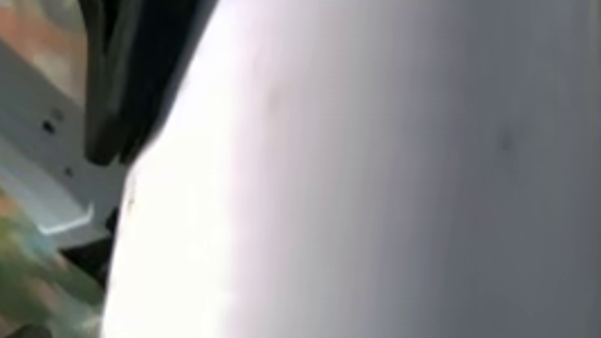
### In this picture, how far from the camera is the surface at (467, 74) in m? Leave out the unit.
0.083

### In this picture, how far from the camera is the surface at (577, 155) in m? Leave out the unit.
0.089

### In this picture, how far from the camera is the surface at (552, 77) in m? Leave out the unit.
0.089

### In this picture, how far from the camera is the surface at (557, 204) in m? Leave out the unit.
0.085

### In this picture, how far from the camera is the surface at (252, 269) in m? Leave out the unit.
0.078

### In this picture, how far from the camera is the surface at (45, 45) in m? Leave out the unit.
1.082

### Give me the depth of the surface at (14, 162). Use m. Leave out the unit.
0.407

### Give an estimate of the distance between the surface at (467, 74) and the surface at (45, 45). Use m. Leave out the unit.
1.090

